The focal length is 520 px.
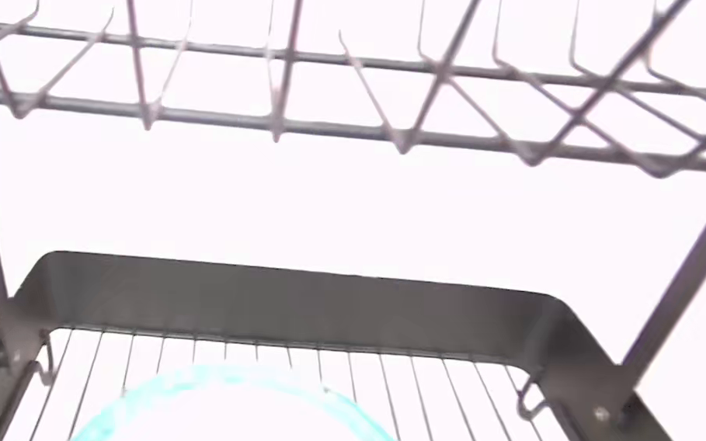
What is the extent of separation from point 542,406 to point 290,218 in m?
0.208

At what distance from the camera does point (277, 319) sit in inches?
11.67

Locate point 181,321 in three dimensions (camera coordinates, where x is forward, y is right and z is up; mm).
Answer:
(284, -99, -54)

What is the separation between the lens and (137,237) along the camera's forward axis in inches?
15.94

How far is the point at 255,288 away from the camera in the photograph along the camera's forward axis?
0.935ft

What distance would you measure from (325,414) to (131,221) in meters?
0.395

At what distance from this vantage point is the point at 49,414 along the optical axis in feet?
0.749

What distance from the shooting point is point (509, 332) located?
1.075 feet

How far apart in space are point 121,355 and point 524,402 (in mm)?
228

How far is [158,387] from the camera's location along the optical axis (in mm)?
73

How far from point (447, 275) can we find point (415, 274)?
2.2cm

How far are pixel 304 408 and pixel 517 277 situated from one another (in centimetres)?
33.7

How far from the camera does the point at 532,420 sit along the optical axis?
0.315 meters

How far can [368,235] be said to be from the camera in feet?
1.354

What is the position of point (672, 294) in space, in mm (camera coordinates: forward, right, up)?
(243, 119, -28)

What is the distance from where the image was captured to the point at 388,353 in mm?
321

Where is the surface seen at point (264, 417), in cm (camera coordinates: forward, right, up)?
(7.9, -1.4, -2.8)
